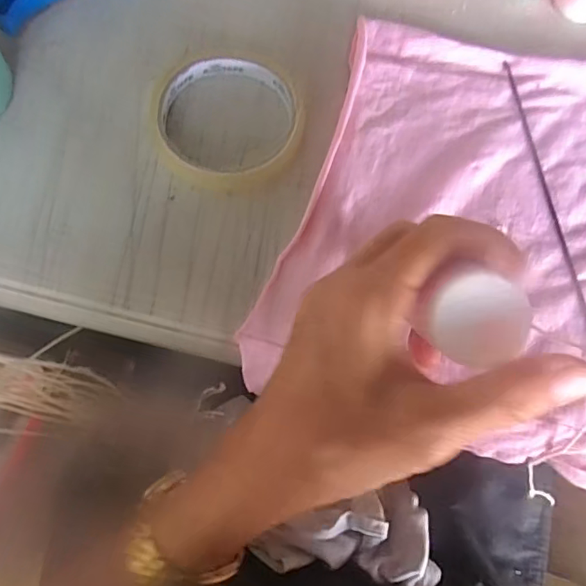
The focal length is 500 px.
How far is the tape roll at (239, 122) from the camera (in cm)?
29.2
